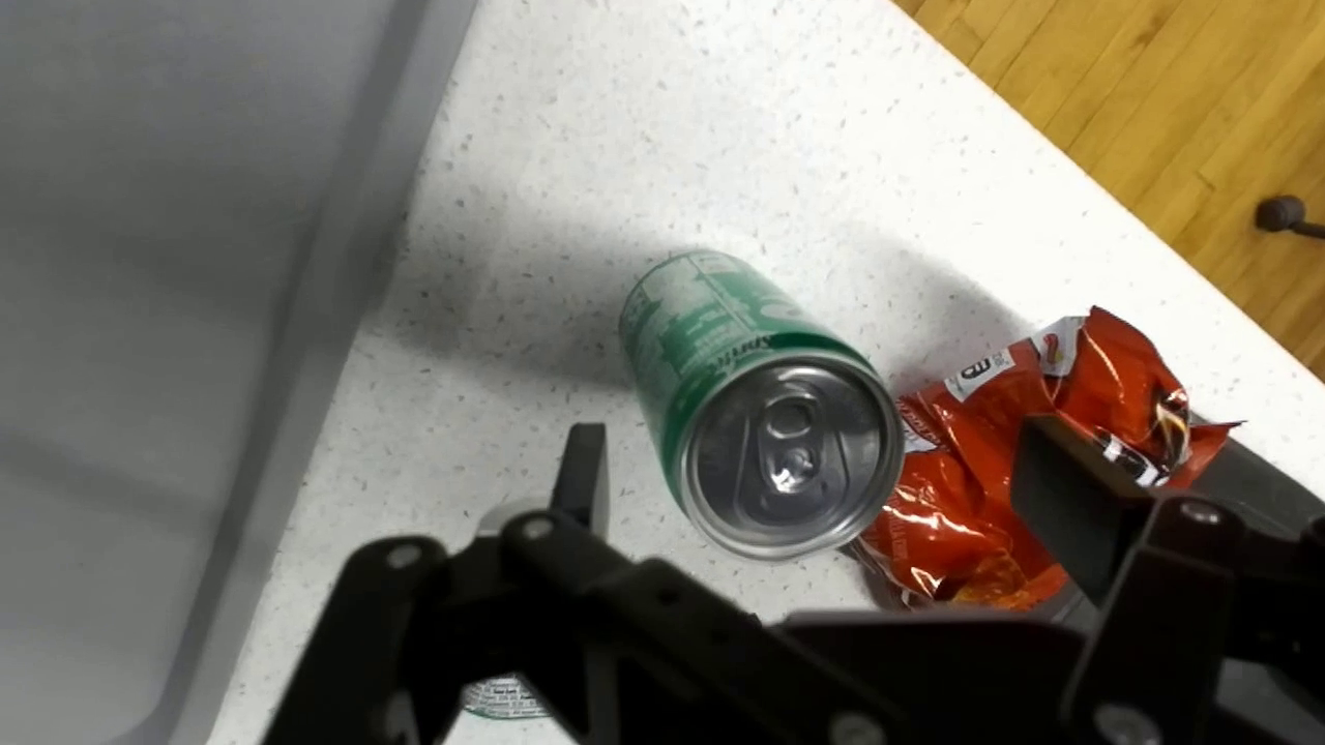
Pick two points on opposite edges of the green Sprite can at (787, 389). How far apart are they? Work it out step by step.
Physical span ≈ 5.2 cm
Endpoints: (652, 436), (867, 363)
Apparent span = √((867 - 652)² + (436 - 363)²) = 227 px
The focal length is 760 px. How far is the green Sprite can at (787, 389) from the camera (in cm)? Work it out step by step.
Depth = focal length · physical span / apparent span = 760 · 5.2 / 227 = 17.4 cm
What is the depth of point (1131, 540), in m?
0.123
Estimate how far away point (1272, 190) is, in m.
1.318
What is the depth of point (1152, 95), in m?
1.206
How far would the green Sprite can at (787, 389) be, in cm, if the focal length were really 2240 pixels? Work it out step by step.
Depth = focal length · physical span / apparent span = 2240 · 5.2 / 227 = 51.3 cm
